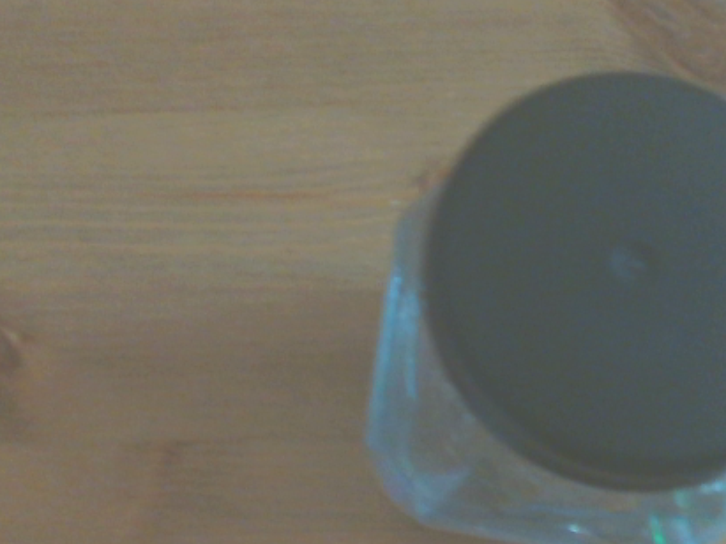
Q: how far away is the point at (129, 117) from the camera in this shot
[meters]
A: Around 0.304 meters.
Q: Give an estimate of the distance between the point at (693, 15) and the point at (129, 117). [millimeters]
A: It's about 161 millimeters.
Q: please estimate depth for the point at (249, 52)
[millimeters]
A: Depth: 305 millimeters.
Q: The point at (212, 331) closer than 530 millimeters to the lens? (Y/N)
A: Y
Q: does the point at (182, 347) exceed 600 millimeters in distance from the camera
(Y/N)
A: N
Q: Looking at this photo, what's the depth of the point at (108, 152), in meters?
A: Close to 0.302 meters.
